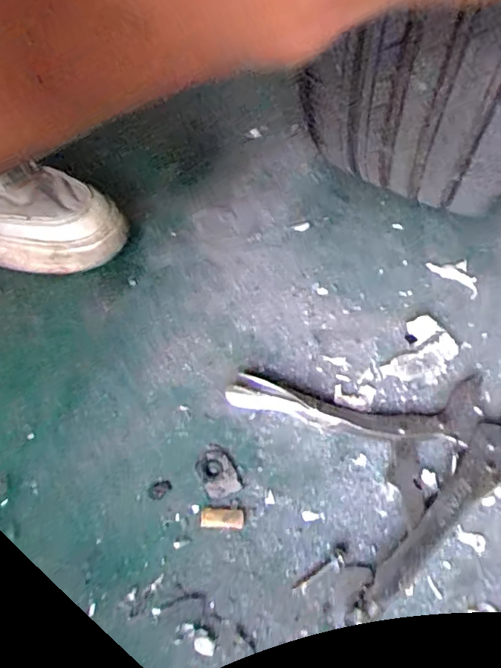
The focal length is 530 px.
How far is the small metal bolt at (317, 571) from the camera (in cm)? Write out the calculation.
Edge pixels: (296, 591), (346, 546)
Physical size ≈ 3.9 cm
Apparent size = √((346 - 296)² + (591 - 546)²) = 67 px
Depth = focal length · physical size / apparent size = 530 · 3.9 / 67 = 30.9 cm
